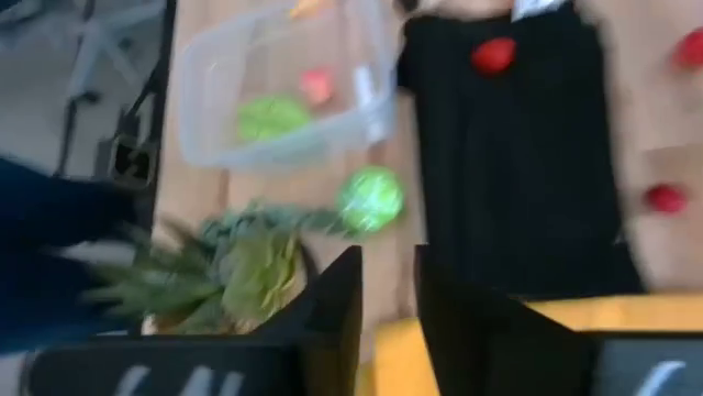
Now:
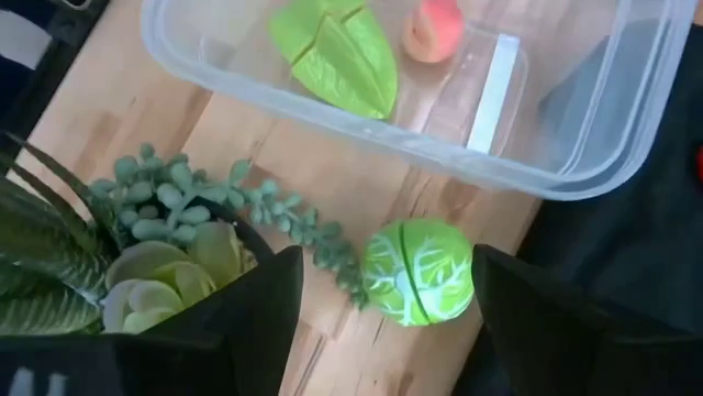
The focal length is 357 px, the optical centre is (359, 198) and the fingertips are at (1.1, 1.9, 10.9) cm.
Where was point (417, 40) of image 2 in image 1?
[310, 96]
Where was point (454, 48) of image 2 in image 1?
[330, 87]
